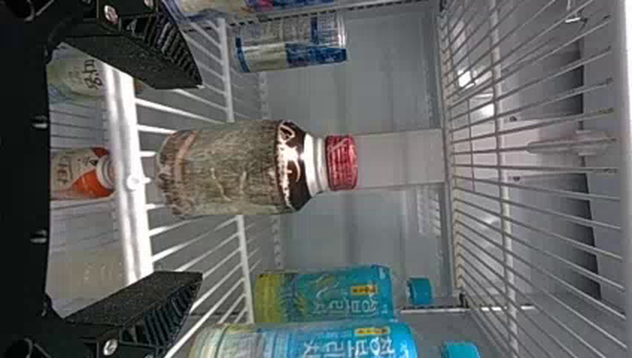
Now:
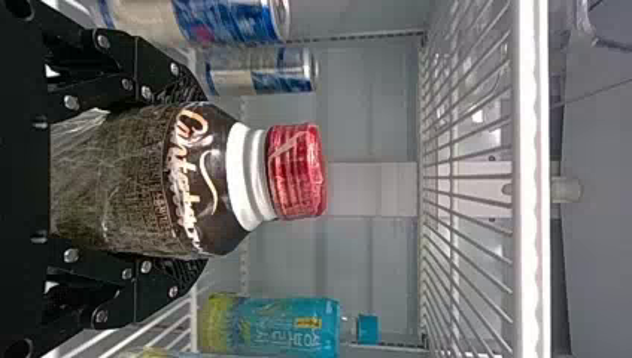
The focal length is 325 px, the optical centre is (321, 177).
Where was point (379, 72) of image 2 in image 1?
[397, 39]
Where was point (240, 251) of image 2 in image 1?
[273, 231]
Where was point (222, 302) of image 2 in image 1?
[273, 279]
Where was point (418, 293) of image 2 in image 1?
[450, 255]
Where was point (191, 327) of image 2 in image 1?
[247, 306]
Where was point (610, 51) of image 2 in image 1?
out of view
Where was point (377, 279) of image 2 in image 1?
[409, 245]
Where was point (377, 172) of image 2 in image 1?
[403, 140]
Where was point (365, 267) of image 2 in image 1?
[396, 235]
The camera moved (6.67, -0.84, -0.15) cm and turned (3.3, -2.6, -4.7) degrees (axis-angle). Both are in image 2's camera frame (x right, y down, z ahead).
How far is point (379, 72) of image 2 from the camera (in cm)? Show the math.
In image 1: (397, 39)
Lens distortion: small
Corrected for the turn = (397, 39) rotated by (-3.3, 2.6, 4.7) degrees = (421, 66)
Disparity in x = 421 - 379 = 42 px
Pixels from centre = 421 - 321 = 100 px
Depth = (focal length * move right - pixels from centre * move ahead) / disparity = (325 * 6.67 - 100 * (-0.15)) / 42 = (2167.75 - (-15)) / 42 = 2182.75 / 42 = 52.0 cm
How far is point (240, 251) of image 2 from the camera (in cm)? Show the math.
In image 1: (273, 231)
Lens distortion: small
Corrected for the turn = (273, 231) rotated by (-3.3, 2.6, 4.7) degrees = (282, 246)
Disparity in x = 282 - 240 = 42 px
Pixels from centre = 282 - 321 = -39 px
Depth = (focal length * move right - pixels from centre * move ahead) / disparity = (325 * 6.67 - (-39) * (-0.15)) / 42 = (2167.75 - 5.85) / 42 = 2161.9 / 42 = 51.5 cm
